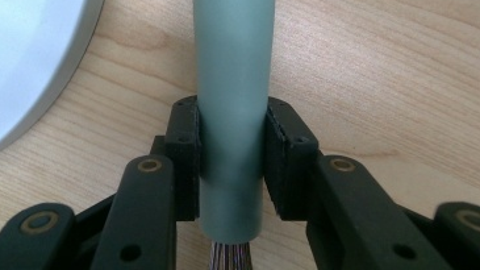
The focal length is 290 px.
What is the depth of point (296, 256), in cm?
12.3
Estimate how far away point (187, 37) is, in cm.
10.3
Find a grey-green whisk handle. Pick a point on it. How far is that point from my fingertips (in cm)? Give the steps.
Where the fingertips would meet: pixel (234, 128), depth: about 11.2 cm
Grey-green whisk handle: pixel (233, 73), depth: about 7.4 cm
Forward = object depth - fingertip depth = 7.4 - 11.2 = -3.8 cm
Right of the fingertips: about -0.3 cm
Down from the fingertips: about -1.6 cm
Total distance = sqrt(forward^2 + right^2 + down^2) = sqrt((-3.8)^2 + (-0.3)^2 + (-1.6)^2) = 4.1 cm
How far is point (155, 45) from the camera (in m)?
0.103
